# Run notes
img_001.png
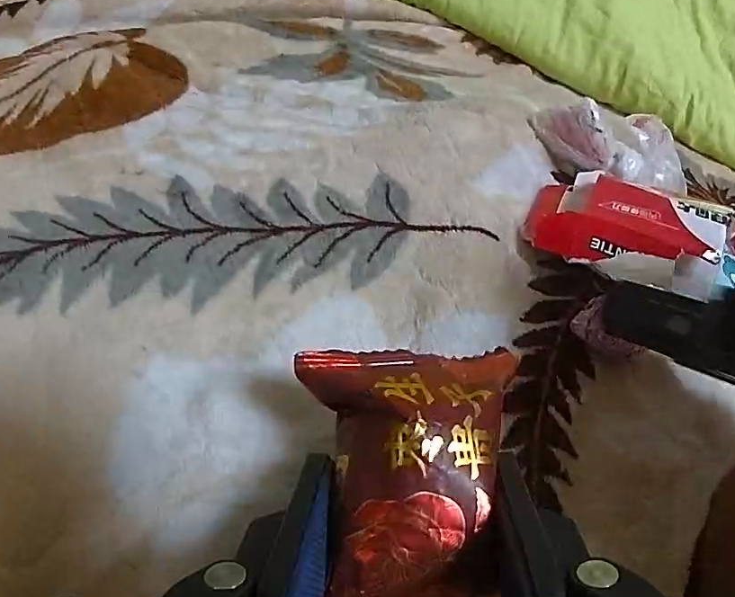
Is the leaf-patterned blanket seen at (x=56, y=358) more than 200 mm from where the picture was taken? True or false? false
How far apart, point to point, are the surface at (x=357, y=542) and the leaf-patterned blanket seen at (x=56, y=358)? I get 95 mm.
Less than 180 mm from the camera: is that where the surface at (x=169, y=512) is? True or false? true
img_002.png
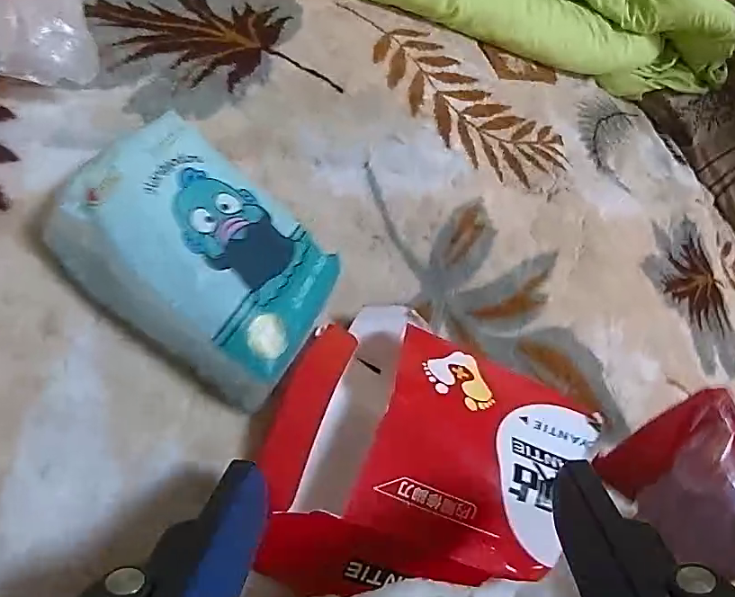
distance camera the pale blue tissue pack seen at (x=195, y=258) Somewhere near 133 mm.
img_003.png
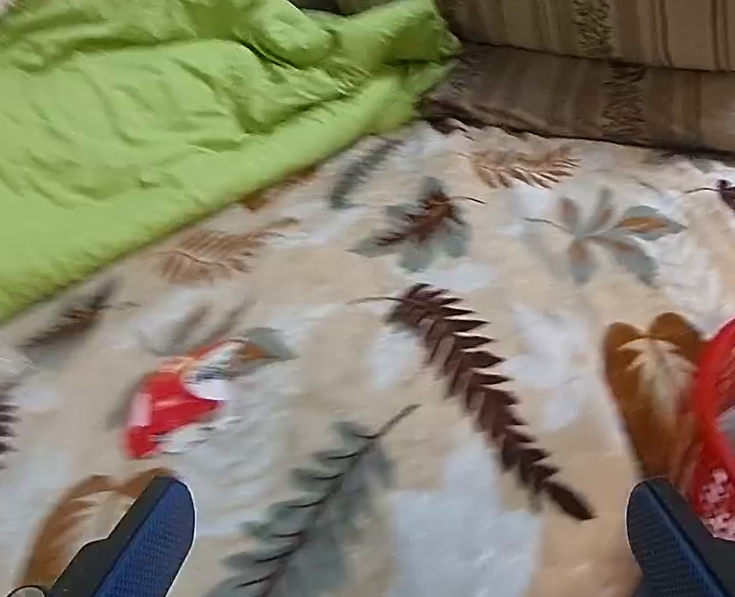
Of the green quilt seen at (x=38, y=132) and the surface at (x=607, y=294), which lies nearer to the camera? Closer: the surface at (x=607, y=294)
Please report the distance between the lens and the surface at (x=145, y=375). Around 417 mm.
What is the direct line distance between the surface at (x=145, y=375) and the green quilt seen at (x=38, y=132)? Looks like 447 mm.
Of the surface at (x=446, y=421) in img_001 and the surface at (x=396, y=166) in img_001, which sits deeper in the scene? The more distant is the surface at (x=396, y=166) in img_001.
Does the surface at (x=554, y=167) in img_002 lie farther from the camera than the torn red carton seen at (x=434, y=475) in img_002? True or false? true
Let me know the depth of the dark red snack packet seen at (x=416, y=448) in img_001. It's 99 mm away.
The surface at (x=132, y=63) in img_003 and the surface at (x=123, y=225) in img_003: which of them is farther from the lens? I think the surface at (x=132, y=63) in img_003.
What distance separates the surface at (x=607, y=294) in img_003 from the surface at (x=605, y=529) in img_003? Looks like 190 mm.
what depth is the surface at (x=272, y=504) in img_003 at Looks like 284 mm.
